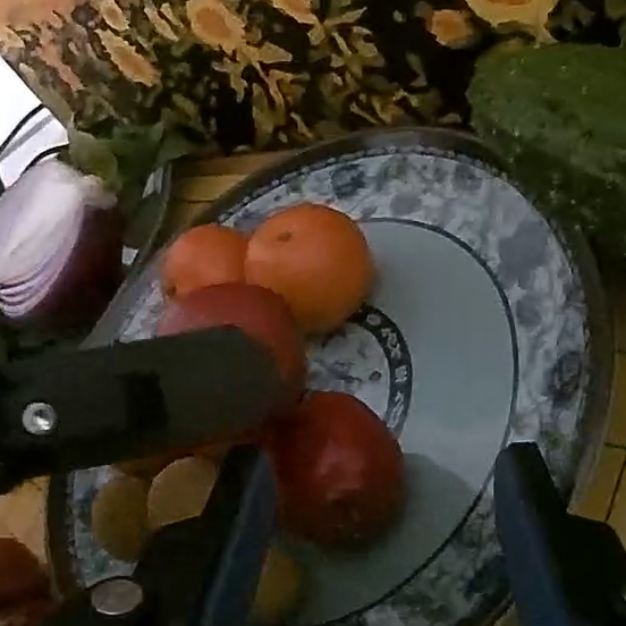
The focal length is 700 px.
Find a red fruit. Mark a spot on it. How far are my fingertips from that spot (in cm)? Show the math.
Where the fingertips would meet: at (394, 476), depth ≈ 12.9 cm
Red fruit: at (339, 466), depth ≈ 13.5 cm
Forward = object depth - fingertip depth = 13.5 - 12.9 = 0.6 cm
Right of the fingertips ≈ -1.1 cm
Down from the fingertips ≈ 0.0 cm
Straight-line distance = sqrt(forward^2 + right^2 + down^2) = sqrt(0.6^2 + (-1.1)^2 + 0.0^2) = 1.3 cm
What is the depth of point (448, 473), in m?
0.149
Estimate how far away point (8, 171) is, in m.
0.435
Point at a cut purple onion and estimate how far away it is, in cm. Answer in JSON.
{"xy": [43, 262], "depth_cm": 22.9}
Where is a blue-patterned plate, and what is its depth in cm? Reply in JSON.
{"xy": [478, 344], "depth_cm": 16.7}
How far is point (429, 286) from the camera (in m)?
0.186
